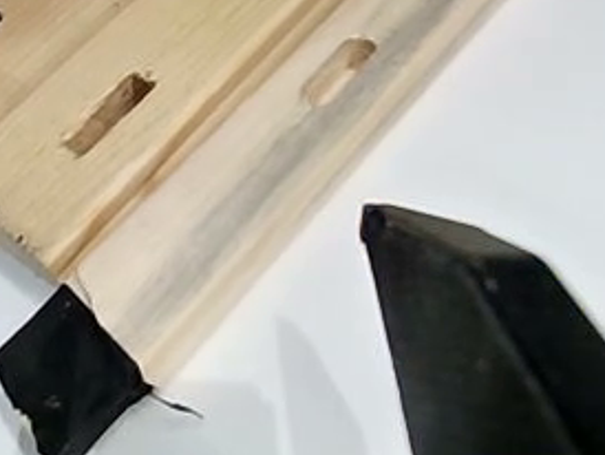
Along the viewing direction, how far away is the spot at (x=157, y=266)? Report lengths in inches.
Estimated at 6.8 in.

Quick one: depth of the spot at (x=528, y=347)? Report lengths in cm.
Approximately 6.8 cm.

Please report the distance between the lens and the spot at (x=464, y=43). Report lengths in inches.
Roughly 8.7 in.

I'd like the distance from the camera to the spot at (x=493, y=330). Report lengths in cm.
It's about 7.1 cm away.

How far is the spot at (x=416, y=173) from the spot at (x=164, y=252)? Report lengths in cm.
Straight line: 7.7 cm.

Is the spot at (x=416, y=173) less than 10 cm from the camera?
No

